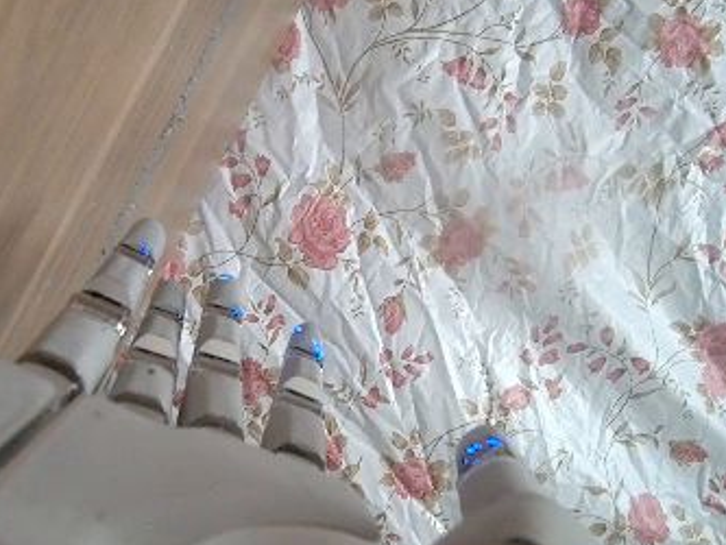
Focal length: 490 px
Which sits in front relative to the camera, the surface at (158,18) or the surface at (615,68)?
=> Closer: the surface at (158,18)
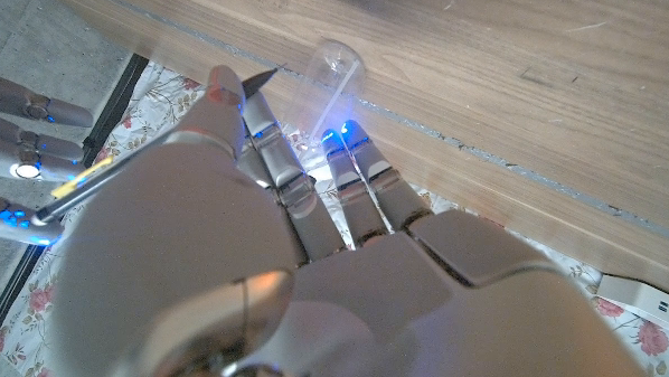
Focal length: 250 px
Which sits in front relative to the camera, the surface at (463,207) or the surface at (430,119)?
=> Closer: the surface at (430,119)
